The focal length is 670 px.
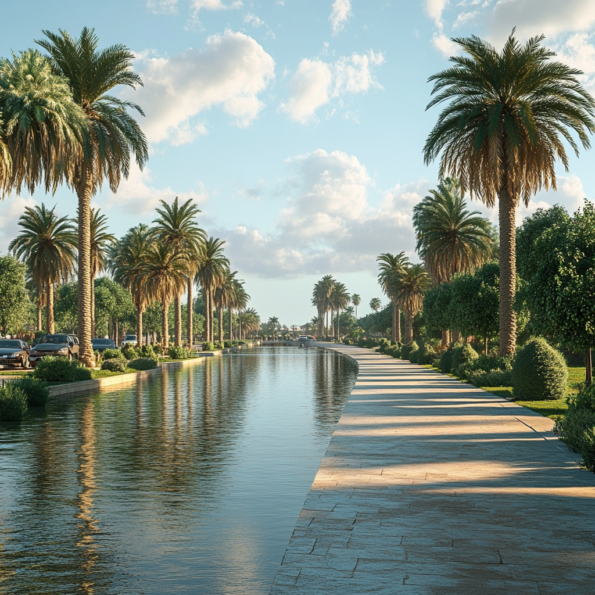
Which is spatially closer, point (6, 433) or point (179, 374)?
point (6, 433)

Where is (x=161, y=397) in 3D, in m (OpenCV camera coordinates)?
(-4.38, 3.22, 21.69)

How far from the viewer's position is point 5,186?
854 inches

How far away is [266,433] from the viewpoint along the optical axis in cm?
1384

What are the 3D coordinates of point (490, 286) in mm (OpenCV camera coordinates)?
(9217, -541, 32062)

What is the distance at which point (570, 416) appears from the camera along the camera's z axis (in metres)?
11.9

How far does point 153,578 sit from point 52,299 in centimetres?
5093

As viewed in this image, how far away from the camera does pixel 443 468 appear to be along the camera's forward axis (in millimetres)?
9578

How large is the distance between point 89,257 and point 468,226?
83.0ft

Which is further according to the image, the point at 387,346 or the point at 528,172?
the point at 387,346

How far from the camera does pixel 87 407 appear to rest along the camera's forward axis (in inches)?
737

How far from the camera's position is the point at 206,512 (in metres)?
7.71

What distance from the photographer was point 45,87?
2402 centimetres

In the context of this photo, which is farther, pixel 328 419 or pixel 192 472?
pixel 328 419

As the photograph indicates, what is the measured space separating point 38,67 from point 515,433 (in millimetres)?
21354

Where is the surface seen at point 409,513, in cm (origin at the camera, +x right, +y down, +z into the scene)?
(119, 229, 712)

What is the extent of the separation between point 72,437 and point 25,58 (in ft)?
56.6

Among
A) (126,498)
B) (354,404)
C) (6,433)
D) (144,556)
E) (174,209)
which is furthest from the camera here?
(174,209)

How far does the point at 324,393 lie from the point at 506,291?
335 inches

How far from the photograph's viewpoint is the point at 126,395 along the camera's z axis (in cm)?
2219

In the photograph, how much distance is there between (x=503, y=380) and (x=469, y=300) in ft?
30.4

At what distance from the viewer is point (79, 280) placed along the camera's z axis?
31.7 m

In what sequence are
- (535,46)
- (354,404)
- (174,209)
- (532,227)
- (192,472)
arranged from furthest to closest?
(174,209), (532,227), (535,46), (354,404), (192,472)
